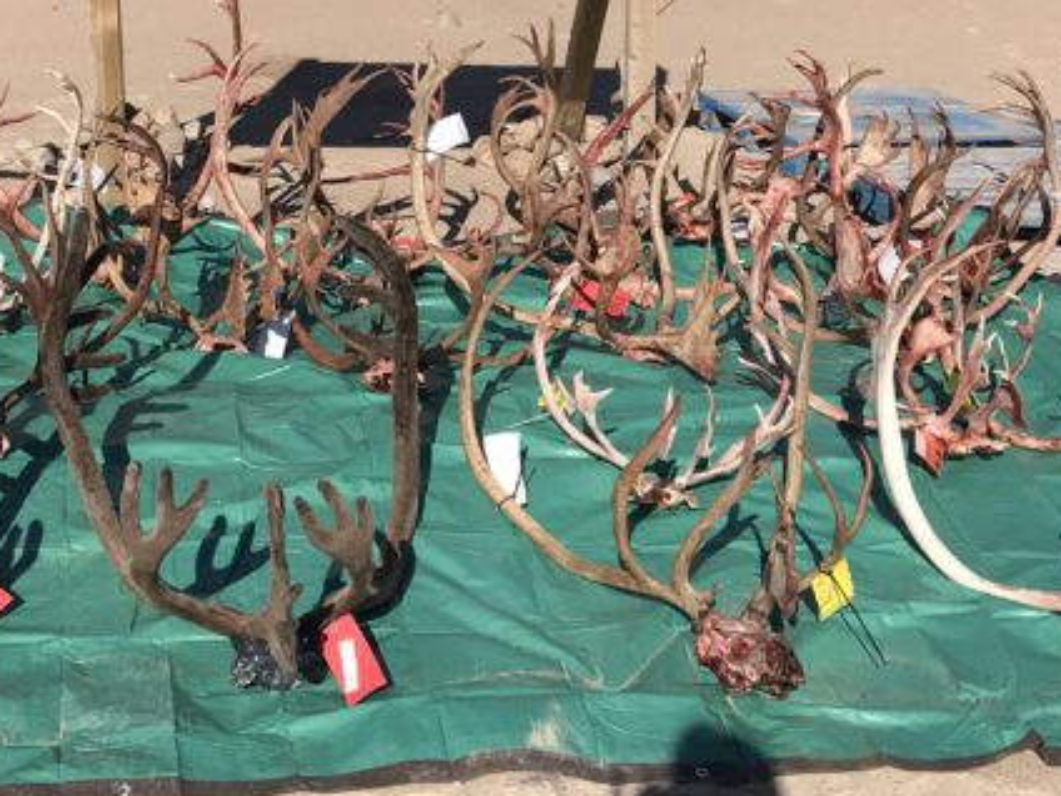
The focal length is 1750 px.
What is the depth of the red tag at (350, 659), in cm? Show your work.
Edges: (331, 618), (372, 698)
Actual span ≈ 16.9 cm
Span in the image = √((372 - 331)² + (698 - 618)²) = 90 px
Depth = focal length · actual span / span in the image = 1750 · 16.9 / 90 = 328.6 cm
